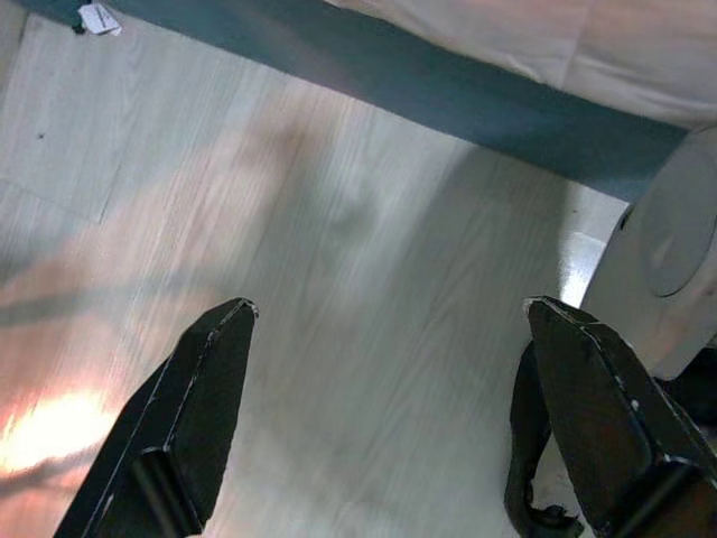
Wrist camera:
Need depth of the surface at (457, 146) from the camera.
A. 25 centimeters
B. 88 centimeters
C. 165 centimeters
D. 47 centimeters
D
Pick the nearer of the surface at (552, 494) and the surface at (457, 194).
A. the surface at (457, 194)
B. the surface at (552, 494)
B
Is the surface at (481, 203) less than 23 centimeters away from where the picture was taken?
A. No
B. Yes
A
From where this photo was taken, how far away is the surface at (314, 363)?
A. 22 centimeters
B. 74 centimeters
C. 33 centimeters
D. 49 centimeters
D
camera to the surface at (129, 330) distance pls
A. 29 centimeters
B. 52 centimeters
B
